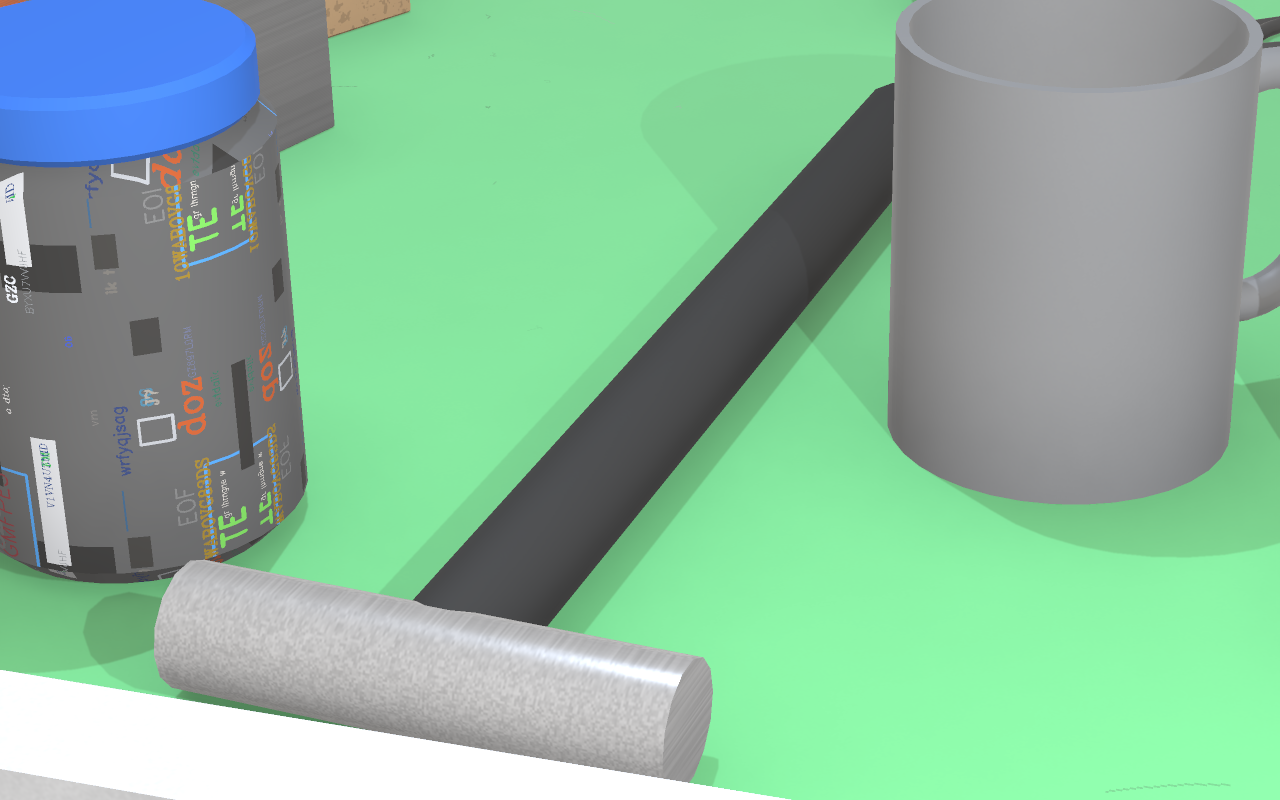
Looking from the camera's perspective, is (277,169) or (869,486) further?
(869,486)

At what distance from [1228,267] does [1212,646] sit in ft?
0.310

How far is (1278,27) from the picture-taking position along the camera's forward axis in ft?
2.975

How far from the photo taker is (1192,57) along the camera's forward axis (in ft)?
2.129

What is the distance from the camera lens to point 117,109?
558 mm

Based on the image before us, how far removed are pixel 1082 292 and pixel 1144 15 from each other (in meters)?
0.085

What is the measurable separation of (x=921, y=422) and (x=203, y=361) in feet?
0.553

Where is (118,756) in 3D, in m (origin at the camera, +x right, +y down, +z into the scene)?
(-0.064, 0.043, 0.337)

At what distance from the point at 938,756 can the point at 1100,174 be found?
13.5 centimetres

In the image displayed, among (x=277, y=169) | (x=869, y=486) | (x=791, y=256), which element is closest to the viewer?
(x=277, y=169)

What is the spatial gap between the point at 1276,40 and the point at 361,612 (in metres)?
0.474

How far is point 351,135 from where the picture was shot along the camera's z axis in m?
0.847

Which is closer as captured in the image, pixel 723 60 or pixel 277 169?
pixel 277 169

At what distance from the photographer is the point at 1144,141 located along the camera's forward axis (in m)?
0.592

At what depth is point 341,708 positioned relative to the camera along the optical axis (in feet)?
1.787

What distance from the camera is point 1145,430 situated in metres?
0.625

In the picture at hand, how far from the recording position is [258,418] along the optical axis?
0.603 m

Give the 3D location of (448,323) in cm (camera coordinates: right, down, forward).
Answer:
(-5.0, -2.0, 72.5)

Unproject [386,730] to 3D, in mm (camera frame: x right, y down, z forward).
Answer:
(-50, 65, 546)

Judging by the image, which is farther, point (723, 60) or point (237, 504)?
point (723, 60)

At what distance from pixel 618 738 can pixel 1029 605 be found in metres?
0.114

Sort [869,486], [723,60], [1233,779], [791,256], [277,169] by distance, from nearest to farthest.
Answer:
[1233,779], [277,169], [869,486], [791,256], [723,60]

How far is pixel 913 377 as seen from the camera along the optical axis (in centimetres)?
64.2
